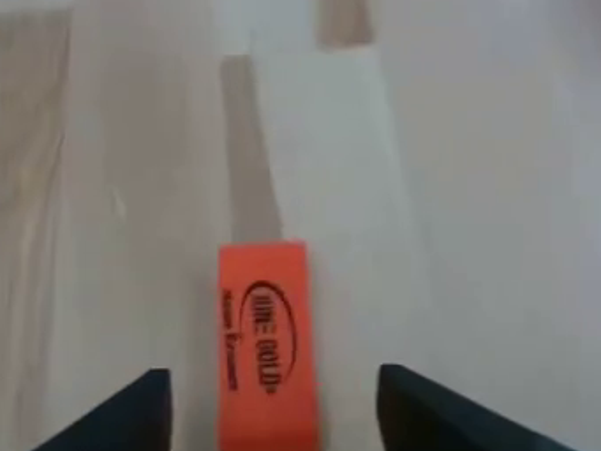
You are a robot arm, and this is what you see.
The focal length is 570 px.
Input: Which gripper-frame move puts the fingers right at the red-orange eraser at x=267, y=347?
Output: 0.0 cm to the left; 0.3 cm up; 1.4 cm forward
